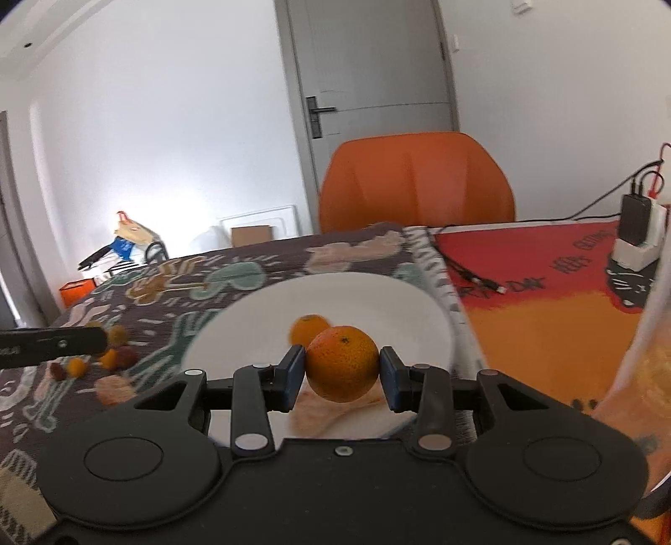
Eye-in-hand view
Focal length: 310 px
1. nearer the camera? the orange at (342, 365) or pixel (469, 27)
The orange at (342, 365), I think.
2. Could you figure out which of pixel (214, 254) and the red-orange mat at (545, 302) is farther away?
Pixel (214, 254) sits farther back.
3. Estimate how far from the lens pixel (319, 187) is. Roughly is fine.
1683 millimeters from the camera.
